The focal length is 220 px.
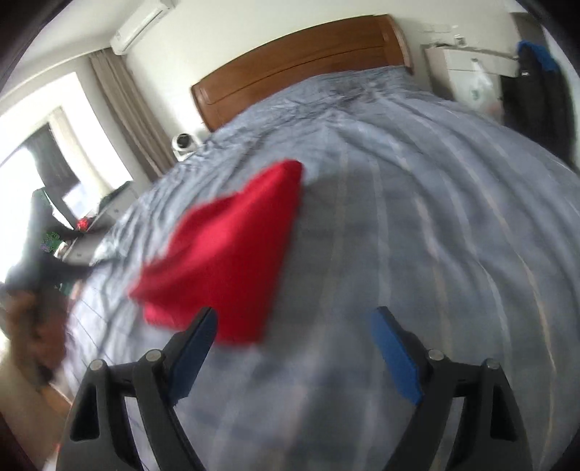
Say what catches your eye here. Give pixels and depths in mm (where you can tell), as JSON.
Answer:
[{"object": "wooden headboard", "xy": [301, 62], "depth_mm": 1139}, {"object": "bed cover", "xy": [417, 225], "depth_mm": 201}, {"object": "white cabinet", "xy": [468, 69]}]

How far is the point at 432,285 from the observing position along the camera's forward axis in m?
0.15

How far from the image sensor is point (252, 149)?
64.4 cm

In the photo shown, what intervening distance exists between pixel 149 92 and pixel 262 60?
4.411 ft

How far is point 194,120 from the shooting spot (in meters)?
1.73

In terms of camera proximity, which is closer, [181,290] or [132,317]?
[181,290]

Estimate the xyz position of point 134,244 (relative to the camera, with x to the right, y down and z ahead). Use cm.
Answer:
(-41.6, -1.0, 47.9)

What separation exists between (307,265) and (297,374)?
0.348 ft

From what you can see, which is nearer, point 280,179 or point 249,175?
point 280,179

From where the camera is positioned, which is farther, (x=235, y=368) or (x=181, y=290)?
(x=181, y=290)

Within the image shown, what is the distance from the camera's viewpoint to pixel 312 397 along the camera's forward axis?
0.12 m

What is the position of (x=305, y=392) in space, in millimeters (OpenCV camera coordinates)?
(8, 95, 126)

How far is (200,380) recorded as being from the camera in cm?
15.4

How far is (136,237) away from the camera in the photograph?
50.6cm

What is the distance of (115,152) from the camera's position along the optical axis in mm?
1567

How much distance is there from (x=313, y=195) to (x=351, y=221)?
86mm

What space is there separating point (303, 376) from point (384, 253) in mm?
126

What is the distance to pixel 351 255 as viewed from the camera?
0.672 feet
